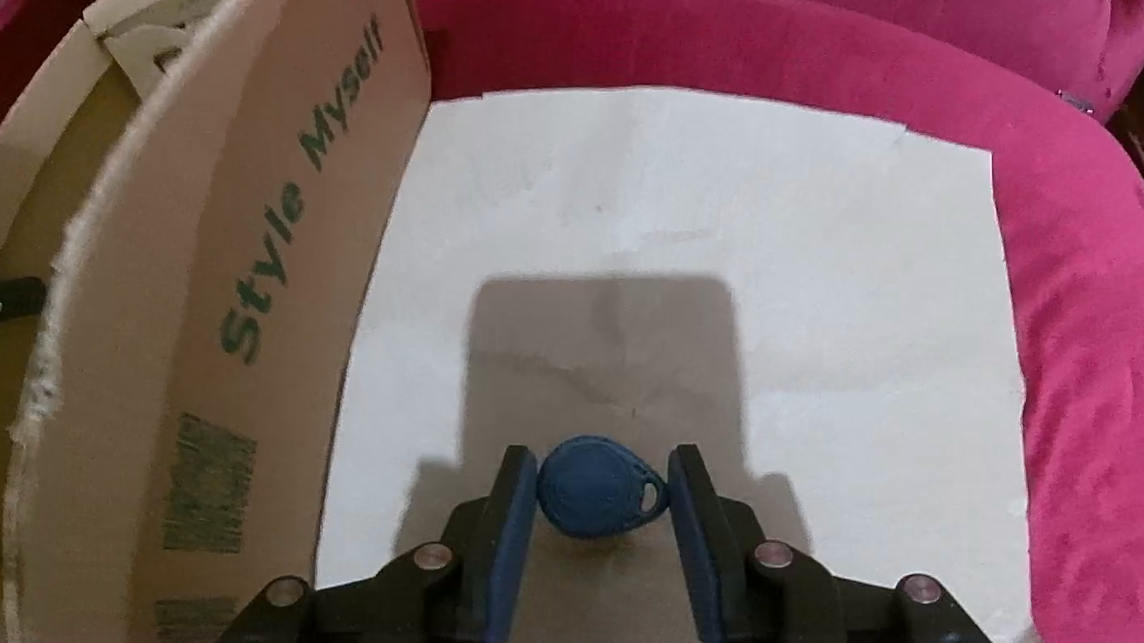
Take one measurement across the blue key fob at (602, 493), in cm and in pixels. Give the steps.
Physical span ≈ 2.6 cm
Opposite edges: (602, 436), (602, 539)
Span in pixels = 539 - 436 = 103 px
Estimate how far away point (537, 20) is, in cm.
24.8
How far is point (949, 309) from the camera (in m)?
0.17
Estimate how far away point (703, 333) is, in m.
0.17
